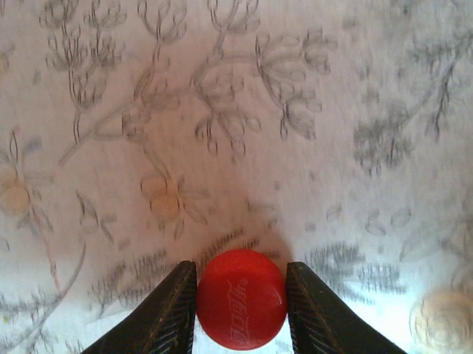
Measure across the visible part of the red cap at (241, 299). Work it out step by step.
Real size ≈ 2.7 cm
Opposite edges: (196, 299), (285, 299)
Apparent size = 285 - 196 = 89 px
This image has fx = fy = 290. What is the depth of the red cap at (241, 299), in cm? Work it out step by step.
Depth = focal length × real size / apparent size = 290 × 2.7 / 89 = 8.8 cm
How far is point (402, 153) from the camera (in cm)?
9.0
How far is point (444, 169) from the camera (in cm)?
8.9
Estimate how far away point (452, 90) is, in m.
0.087
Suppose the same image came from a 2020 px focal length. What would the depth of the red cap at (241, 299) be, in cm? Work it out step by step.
Depth = focal length × real size / apparent size = 2020 × 2.7 / 89 = 61.3 cm
